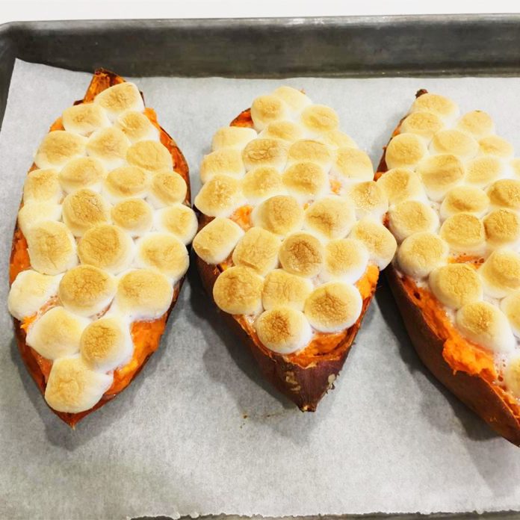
The segment joining the toasted marshmallow at (75, 385) and the baked sweet potato half at (98, 249) has a length of 2 inches.
The depth of the baked sweet potato half at (98, 249) is 13 inches.
The extra depth of the spot at pixel (137, 140) over the toasted marshmallow at (75, 385) is 2 inches.
Measured point to point, the spot at pixel (214, 358) and the spot at pixel (125, 320) are 2 inches apart.
Measured from the camera, the spot at pixel (214, 358) is 14 inches away.
The distance from the camera to the spot at pixel (125, 320) is 13 inches.
